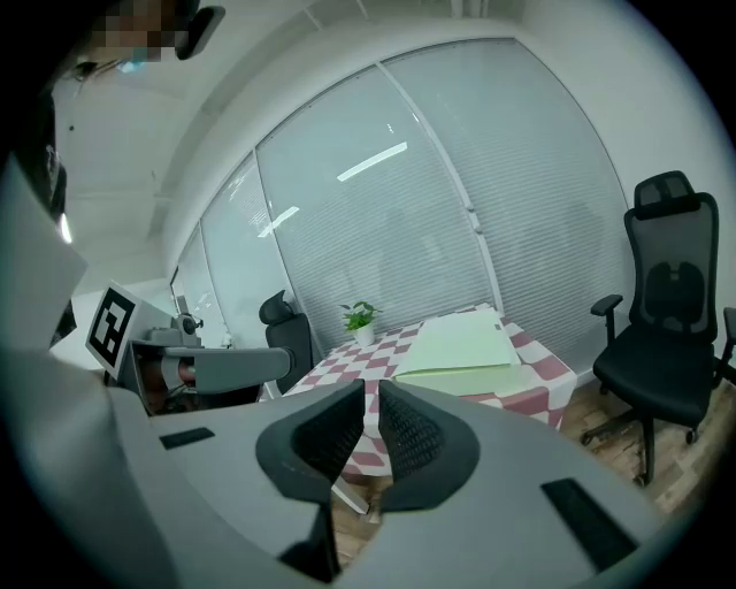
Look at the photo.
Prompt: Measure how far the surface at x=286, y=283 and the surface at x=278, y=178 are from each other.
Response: 73.2 cm

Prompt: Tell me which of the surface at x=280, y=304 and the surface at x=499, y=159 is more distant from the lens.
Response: The surface at x=280, y=304

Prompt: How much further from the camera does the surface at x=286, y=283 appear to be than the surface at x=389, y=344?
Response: 36.4 cm

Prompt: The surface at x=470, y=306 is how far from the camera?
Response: 75.0 cm

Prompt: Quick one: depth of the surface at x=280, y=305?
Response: 96.0 cm

